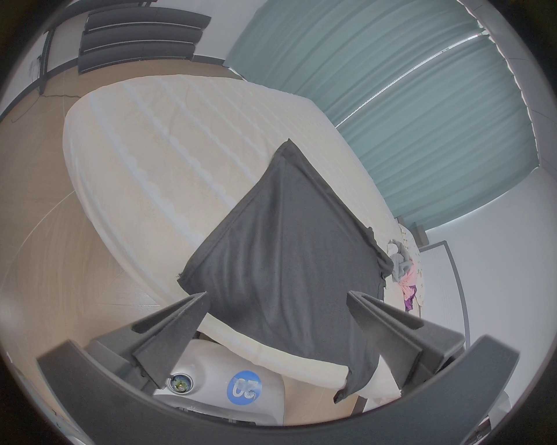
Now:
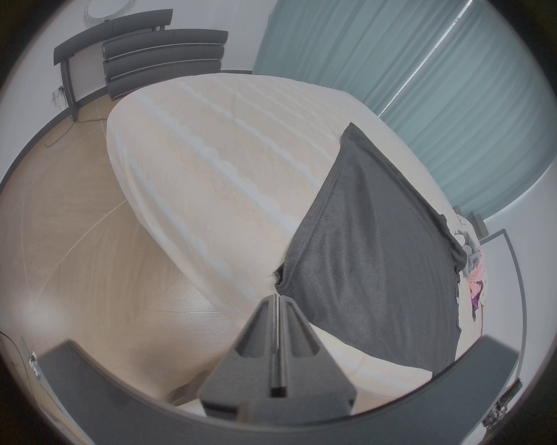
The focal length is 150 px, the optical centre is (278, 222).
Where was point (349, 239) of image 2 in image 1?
[248, 251]
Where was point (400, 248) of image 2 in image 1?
[306, 258]
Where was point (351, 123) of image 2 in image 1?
[288, 140]
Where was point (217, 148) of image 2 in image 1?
[148, 170]
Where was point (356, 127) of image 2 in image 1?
[292, 143]
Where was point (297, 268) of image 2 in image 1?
[196, 271]
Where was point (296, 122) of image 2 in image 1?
[230, 138]
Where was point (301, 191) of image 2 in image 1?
[211, 210]
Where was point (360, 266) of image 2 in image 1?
[254, 273]
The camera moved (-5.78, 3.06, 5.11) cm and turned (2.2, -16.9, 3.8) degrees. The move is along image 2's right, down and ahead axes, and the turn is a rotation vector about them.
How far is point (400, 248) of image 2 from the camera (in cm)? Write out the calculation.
In image 1: (306, 258)
Lens distortion: too large to triangulate
Depth ≈ 19.2 cm
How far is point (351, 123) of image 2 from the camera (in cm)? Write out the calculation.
In image 1: (288, 140)
Lens distortion: too large to triangulate
Depth ≈ 31.1 cm
